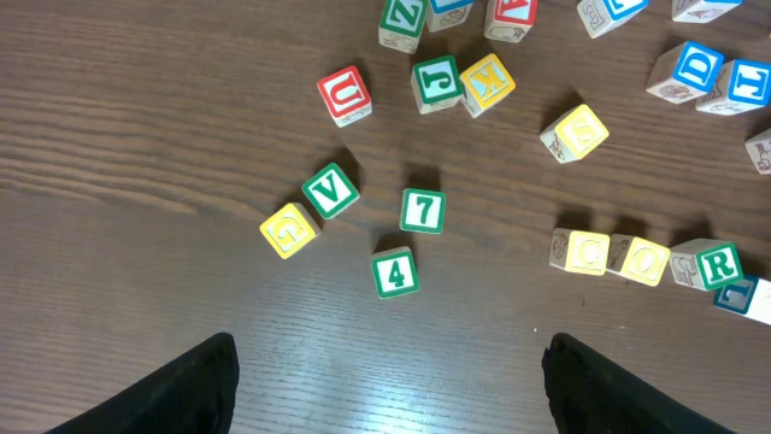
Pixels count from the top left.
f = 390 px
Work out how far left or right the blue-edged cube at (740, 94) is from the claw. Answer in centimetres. Around 25.5 cm right.
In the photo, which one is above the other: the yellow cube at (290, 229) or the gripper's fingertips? In the photo, the yellow cube at (290, 229) is above the gripper's fingertips.
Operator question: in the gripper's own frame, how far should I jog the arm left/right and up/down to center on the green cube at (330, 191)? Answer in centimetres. It's 4.1 cm left and 3.4 cm down.
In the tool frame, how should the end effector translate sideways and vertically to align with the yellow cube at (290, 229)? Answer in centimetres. Move 6.9 cm left and 5.9 cm down.
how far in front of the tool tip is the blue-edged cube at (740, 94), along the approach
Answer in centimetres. Around 22.2 cm to go.
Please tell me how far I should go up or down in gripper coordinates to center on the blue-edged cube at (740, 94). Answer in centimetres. You'd move 2.9 cm up.
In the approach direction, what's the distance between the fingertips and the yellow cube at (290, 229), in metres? Around 0.177 m forward.
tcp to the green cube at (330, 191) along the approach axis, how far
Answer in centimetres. 18.8 cm forward.
